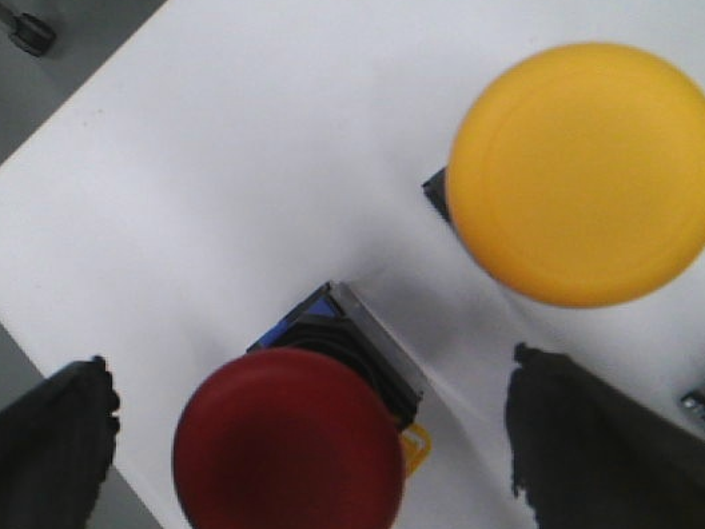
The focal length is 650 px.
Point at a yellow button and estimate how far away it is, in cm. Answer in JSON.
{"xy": [589, 166], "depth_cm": 9.3}
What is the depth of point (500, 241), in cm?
9.6
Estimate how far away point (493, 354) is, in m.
0.171
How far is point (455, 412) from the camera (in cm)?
17.4
